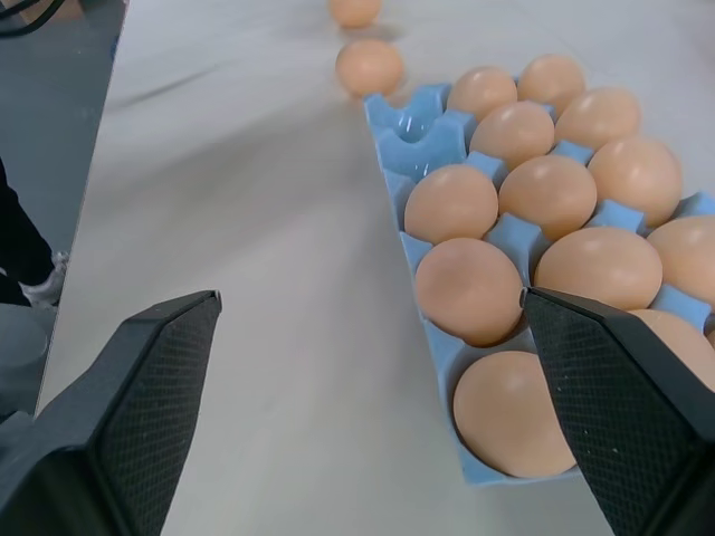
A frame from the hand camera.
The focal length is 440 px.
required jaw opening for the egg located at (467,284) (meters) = 0.04
